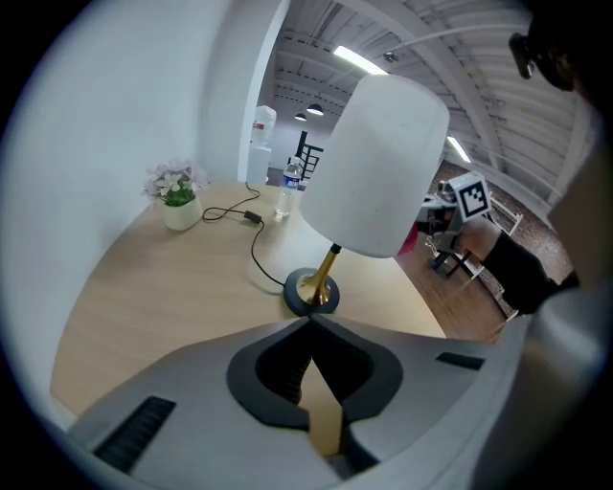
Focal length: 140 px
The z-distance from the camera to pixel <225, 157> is 0.883 m.
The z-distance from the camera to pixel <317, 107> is 3.265 m.
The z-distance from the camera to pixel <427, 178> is 0.117 m.
